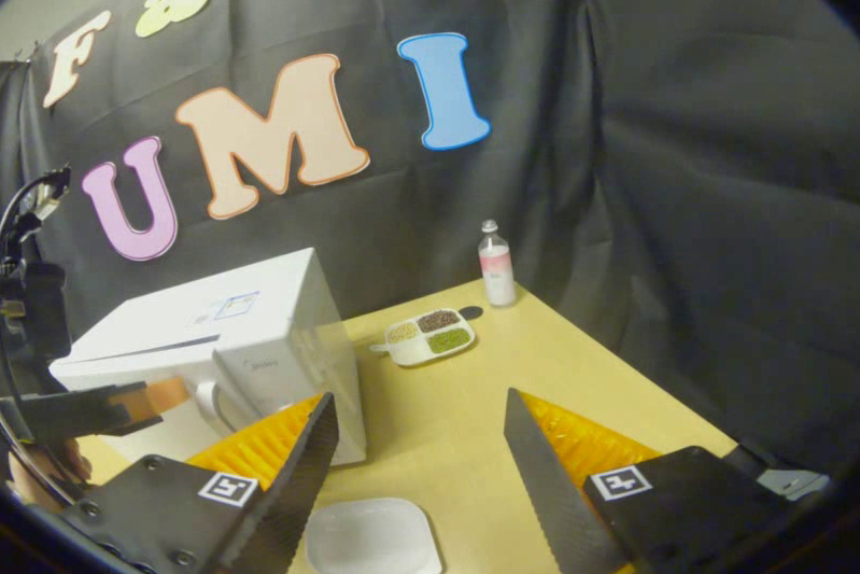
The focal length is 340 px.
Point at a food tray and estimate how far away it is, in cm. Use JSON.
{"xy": [428, 336], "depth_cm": 62.0}
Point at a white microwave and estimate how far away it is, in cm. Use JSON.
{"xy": [237, 331], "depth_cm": 29.3}
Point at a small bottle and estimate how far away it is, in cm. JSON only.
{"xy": [495, 253], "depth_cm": 62.1}
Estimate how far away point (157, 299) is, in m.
0.441
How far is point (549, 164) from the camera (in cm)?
74.6
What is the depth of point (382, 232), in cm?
72.5
